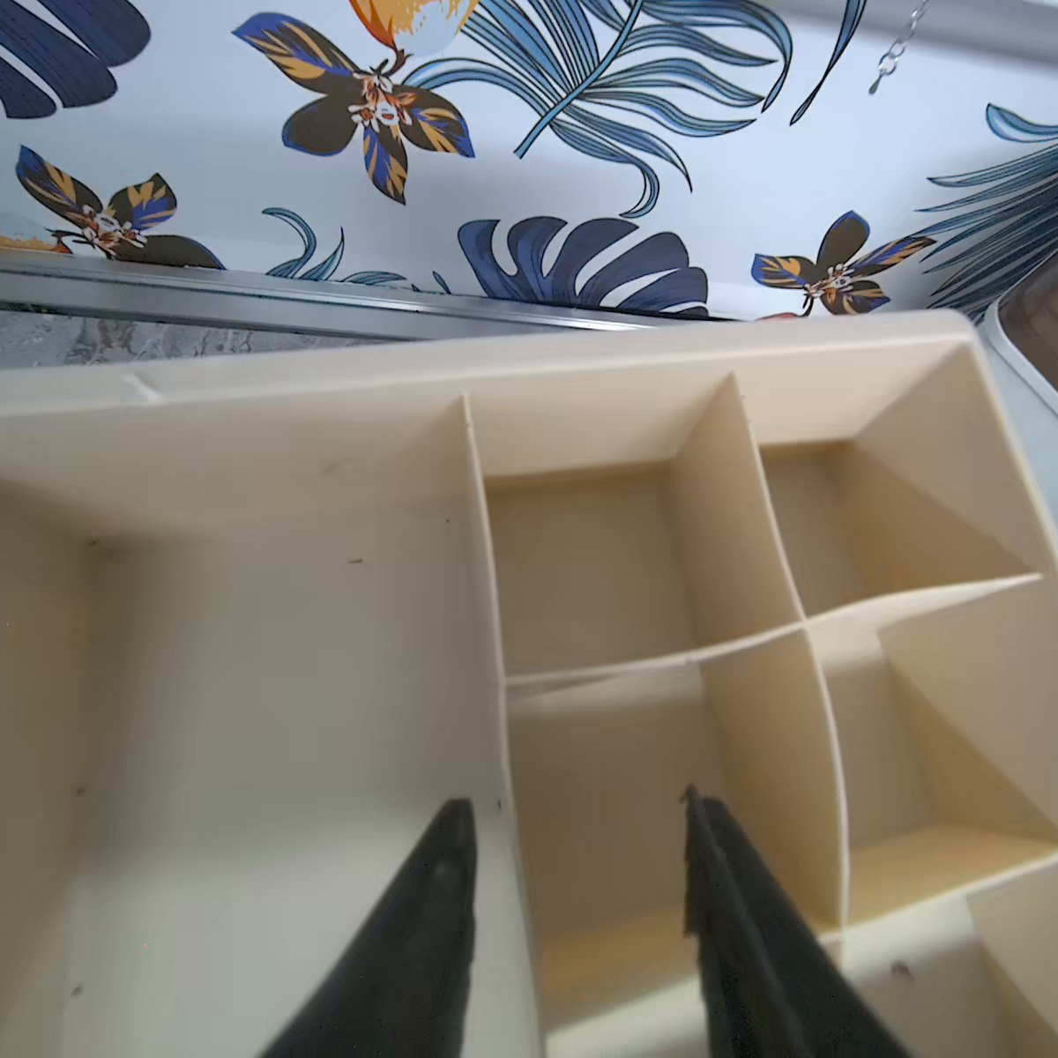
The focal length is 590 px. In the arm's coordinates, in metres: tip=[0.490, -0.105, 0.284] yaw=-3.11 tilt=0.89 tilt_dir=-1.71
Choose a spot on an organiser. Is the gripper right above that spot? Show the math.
Organiser: pixel (167, 751)
Where the gripper would land: (542, 811)
Gap right in the picture ≈ -0.087 m
Gap up in the picture ≈ 0.014 m
Picture right, in the arm's axes = (cos(yaw), sin(yaw)) = (cos(-3.11), sin(-3.11)) = (-1.000, -0.032)
Picture up, in the arm's axes = (-sin(yaw), cos(yaw)) = (0.032, -1.000)
Move = gap right × picture right + gap up × picture up = -0.087 × (-1.000, -0.032) + 0.014 × (0.032, -1.000) = (0.087, -0.011) m
New position = tip + move = (0.490, -0.105) + (0.087, -0.011) = (0.577, -0.116) m
Length of the move = √(0.087² + (-0.011)²) = 0.088 m
Lined up (within 0.02 m)? 0.088 ≥ 0.02, so no
